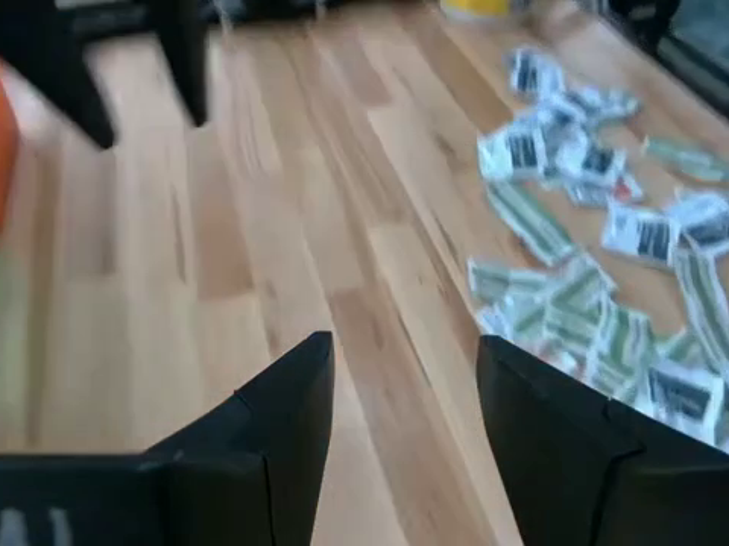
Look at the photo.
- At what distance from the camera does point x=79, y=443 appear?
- Somewhere near 10.7in.
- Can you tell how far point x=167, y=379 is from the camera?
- It's about 11.6in away.
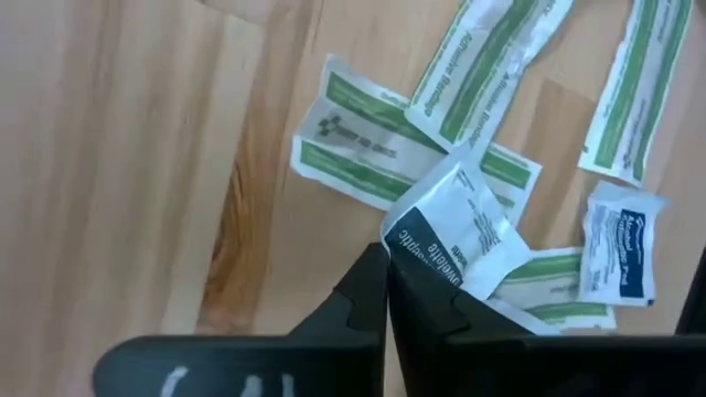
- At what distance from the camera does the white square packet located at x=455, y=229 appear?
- Somewhere near 4.5in.
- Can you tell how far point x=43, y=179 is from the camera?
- It's about 3.0in away.
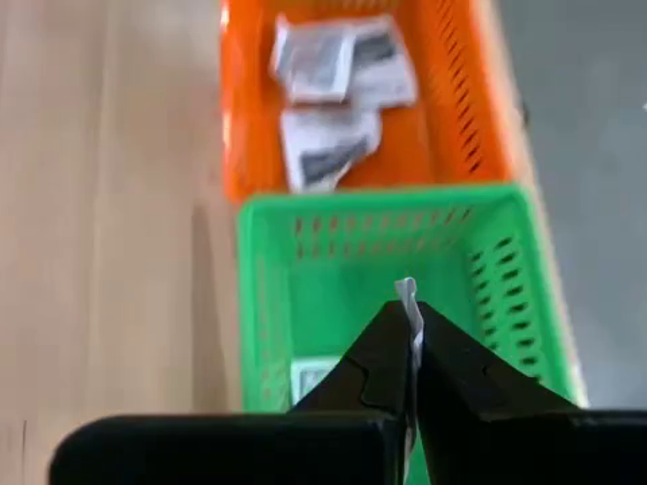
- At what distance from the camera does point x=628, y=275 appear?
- Somewhere near 43.9in.
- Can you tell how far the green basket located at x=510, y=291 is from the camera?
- It's about 6.9in away.
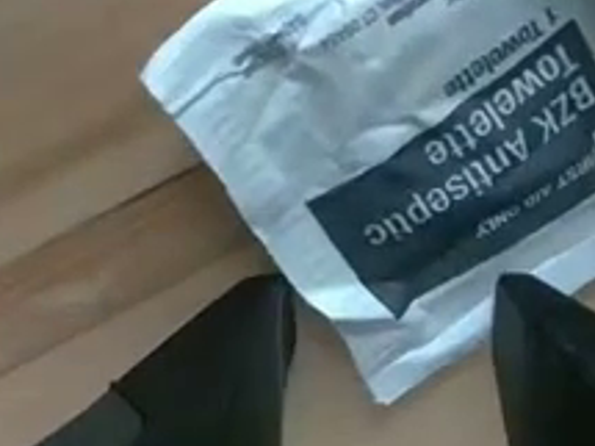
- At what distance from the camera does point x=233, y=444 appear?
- Somewhere near 3.0in.
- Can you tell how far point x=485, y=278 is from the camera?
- It's about 4.0in away.
